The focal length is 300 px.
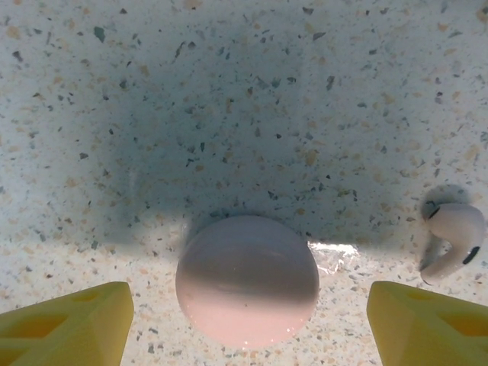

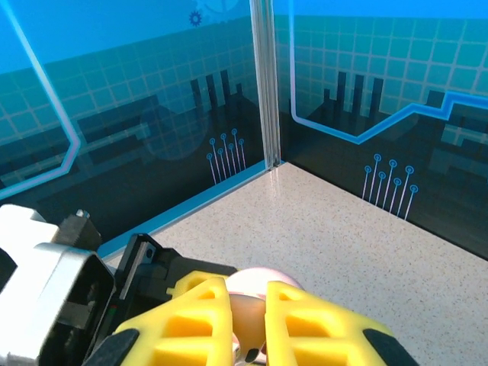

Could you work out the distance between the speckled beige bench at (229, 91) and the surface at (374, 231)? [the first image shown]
Around 72 mm.

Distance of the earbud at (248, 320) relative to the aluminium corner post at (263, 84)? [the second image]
Around 799 mm.

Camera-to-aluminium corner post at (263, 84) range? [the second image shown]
Around 819 mm.

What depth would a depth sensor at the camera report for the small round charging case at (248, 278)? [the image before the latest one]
Around 95 mm.

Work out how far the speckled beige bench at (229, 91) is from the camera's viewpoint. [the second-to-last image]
Around 95 mm.

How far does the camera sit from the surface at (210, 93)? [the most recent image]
Around 750 mm.

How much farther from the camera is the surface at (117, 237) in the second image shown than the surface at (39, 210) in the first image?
640 mm.

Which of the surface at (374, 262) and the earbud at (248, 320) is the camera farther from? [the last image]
The surface at (374, 262).

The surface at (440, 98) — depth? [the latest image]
Around 515 mm.

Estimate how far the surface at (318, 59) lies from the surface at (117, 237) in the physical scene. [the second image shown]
Around 649 mm.

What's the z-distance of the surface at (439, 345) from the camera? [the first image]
Around 61 mm.

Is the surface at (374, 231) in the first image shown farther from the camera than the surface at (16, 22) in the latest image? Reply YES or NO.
NO.

